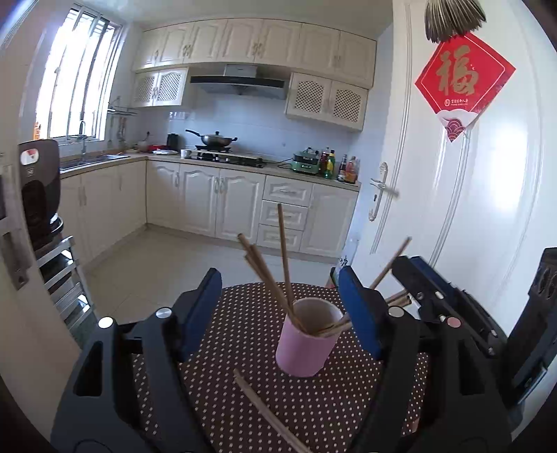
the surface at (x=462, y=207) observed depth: 42 centimeters.
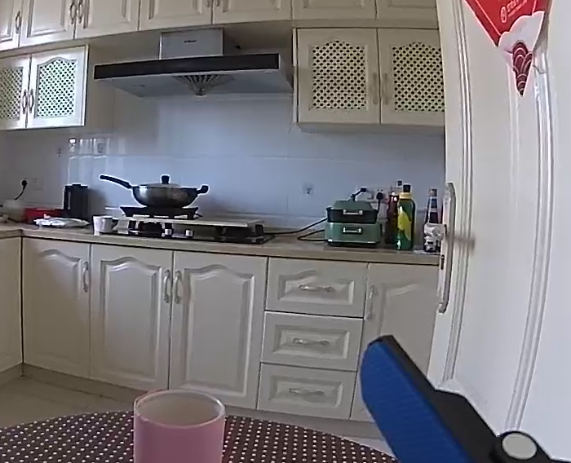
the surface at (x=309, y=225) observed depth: 254 centimeters.
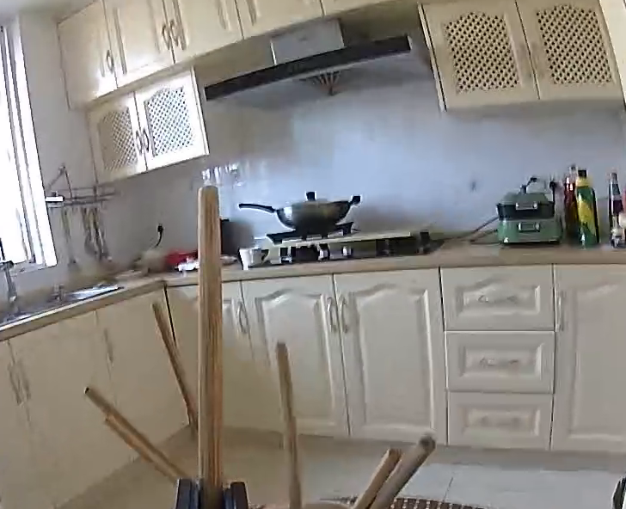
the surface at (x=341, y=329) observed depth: 202 centimeters.
